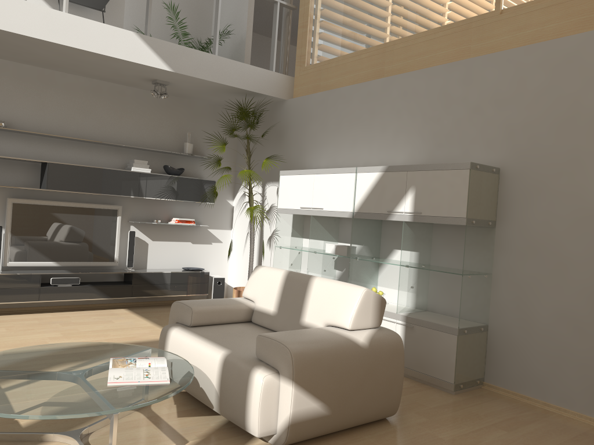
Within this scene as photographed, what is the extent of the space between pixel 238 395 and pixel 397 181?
236 cm

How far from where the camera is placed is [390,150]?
5.01 m

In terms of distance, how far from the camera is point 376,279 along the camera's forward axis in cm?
503

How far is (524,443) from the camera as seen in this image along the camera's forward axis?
3066 millimetres

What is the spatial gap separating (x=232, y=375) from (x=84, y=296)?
3549mm

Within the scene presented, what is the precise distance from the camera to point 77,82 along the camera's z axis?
5911 mm

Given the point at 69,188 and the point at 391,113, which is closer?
the point at 391,113

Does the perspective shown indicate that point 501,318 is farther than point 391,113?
No

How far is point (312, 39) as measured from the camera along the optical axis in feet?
20.4

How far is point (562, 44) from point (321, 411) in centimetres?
310

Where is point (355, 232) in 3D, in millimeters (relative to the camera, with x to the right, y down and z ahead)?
(546, 95, 4820)

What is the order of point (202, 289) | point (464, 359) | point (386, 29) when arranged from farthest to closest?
point (202, 289)
point (386, 29)
point (464, 359)

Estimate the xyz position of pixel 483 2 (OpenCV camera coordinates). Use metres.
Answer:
(1.59, -1.88, 4.40)

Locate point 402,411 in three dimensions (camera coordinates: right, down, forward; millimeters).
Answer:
(712, 1270, 3460)

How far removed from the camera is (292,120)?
6.27 meters

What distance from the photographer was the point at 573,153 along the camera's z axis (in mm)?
3651

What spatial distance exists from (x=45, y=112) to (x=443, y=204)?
14.5 feet

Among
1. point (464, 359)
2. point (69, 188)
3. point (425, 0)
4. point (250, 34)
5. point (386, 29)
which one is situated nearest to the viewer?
point (464, 359)

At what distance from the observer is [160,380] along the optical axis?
8.50 ft

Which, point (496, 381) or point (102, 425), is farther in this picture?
point (496, 381)

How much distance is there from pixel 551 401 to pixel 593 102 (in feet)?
6.99

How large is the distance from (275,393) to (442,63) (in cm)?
339

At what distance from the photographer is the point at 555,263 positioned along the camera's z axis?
371 centimetres
